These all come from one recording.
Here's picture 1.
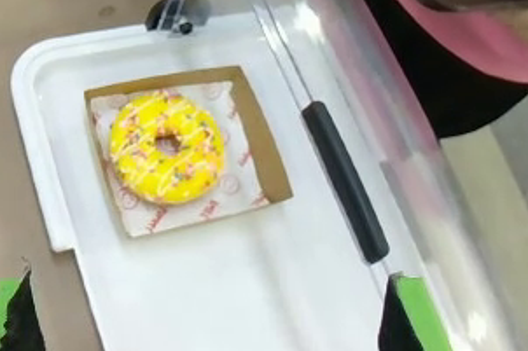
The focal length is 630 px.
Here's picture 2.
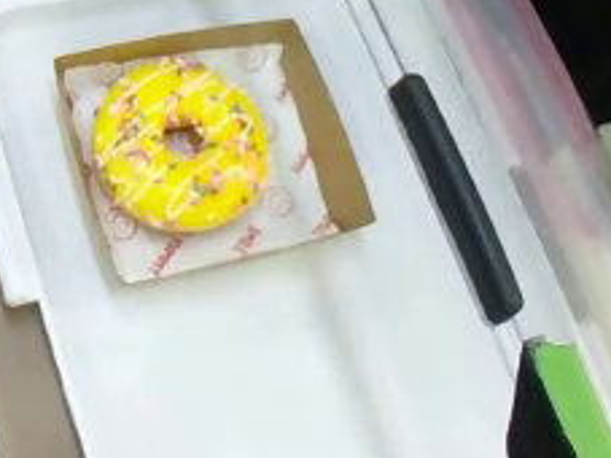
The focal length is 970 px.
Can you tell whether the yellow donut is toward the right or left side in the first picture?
left

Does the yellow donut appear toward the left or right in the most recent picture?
left

